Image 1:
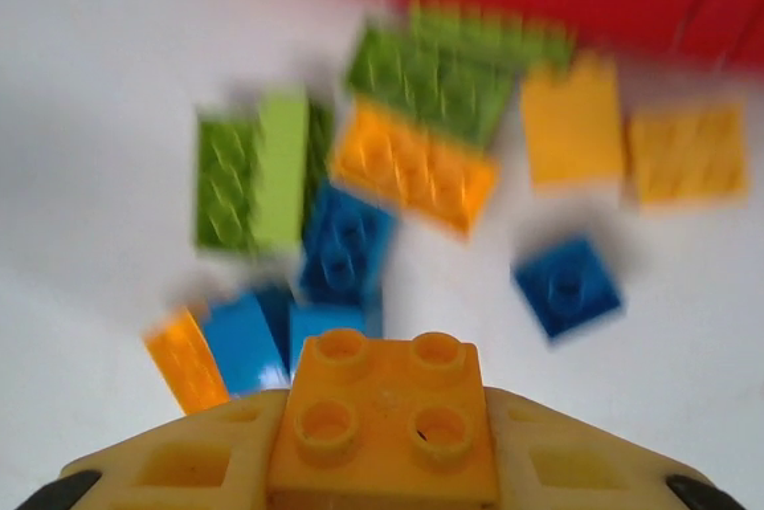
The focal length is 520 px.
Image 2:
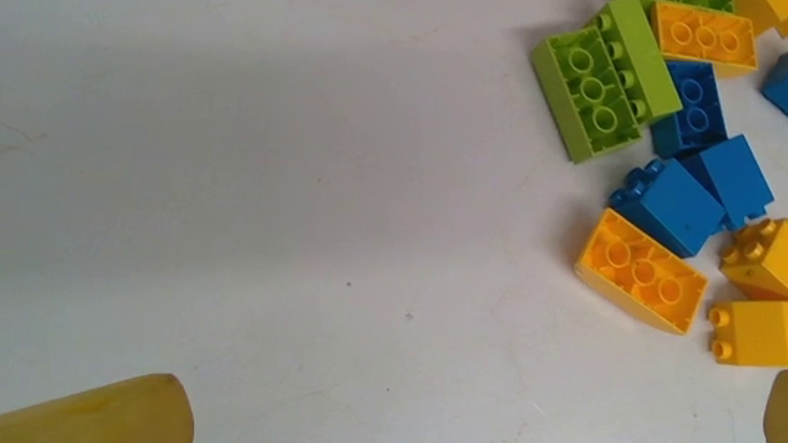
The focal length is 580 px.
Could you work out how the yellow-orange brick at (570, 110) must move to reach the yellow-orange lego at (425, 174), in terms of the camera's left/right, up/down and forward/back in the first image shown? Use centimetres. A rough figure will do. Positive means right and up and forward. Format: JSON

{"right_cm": -5, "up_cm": -2, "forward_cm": 2}

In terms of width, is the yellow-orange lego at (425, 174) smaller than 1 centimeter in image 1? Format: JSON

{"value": false}

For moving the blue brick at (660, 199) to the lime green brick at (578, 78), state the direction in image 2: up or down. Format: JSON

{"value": "up"}

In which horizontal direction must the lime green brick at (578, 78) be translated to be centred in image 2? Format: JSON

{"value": "left"}

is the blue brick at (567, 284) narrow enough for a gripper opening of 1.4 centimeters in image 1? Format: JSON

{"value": false}

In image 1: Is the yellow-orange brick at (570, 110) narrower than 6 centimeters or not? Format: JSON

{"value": true}

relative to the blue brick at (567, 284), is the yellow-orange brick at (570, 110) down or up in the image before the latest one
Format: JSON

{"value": "up"}

